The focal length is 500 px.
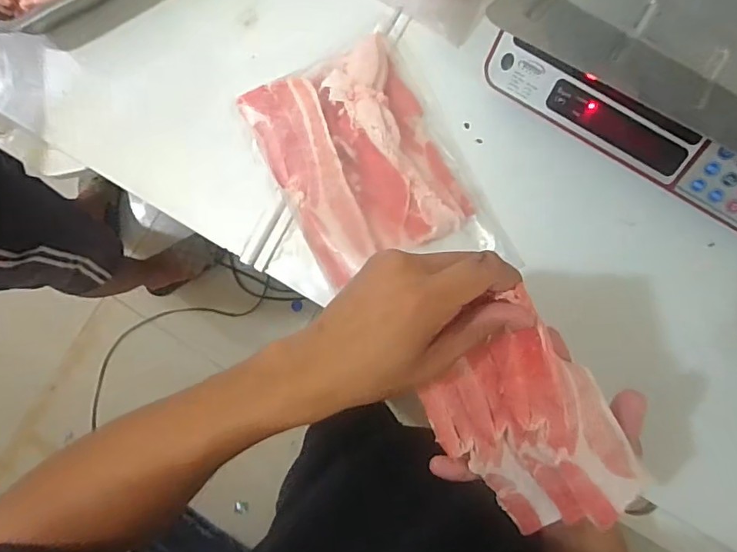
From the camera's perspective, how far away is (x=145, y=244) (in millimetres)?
1631

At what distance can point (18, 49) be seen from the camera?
2.022ft

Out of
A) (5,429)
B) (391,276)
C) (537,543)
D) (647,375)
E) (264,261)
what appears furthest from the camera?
(5,429)

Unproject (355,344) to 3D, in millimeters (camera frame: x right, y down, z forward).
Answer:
(-5, 38, 283)

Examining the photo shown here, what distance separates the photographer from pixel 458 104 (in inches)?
20.25

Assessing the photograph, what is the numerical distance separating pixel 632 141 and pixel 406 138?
0.222m

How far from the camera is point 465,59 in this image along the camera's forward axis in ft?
1.687

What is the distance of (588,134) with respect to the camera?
0.456 m

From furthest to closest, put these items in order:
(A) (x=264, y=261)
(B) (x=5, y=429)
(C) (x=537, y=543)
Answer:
(B) (x=5, y=429)
(A) (x=264, y=261)
(C) (x=537, y=543)

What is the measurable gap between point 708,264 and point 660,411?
0.152 m

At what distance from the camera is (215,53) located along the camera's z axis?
0.574m

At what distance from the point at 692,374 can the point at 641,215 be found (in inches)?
6.52

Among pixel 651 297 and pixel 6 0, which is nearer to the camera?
pixel 651 297

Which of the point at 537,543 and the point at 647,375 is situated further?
the point at 647,375

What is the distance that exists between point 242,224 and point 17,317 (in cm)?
170.4

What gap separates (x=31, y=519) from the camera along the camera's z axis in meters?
0.334

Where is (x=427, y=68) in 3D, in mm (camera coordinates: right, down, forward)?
(65, -217, 524)

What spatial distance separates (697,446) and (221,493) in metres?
1.423

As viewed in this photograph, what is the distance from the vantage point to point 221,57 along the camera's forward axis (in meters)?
0.573

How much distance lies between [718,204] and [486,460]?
1.051 feet

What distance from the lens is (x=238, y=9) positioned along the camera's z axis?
563 millimetres

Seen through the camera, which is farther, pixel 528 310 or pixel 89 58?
pixel 89 58

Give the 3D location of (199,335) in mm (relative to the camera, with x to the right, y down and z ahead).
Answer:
(-510, 187, 1657)
